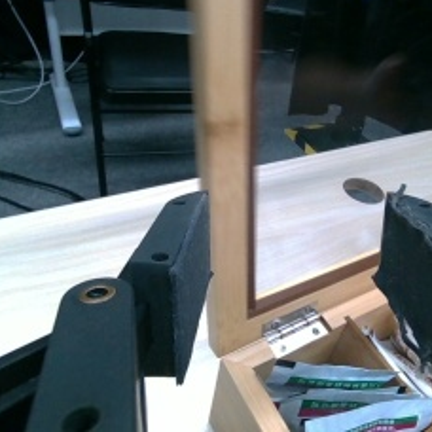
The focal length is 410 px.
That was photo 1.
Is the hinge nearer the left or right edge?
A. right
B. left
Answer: A
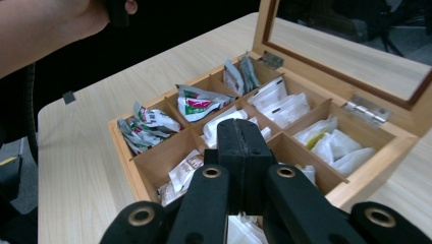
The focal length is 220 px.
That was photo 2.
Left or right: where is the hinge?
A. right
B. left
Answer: A
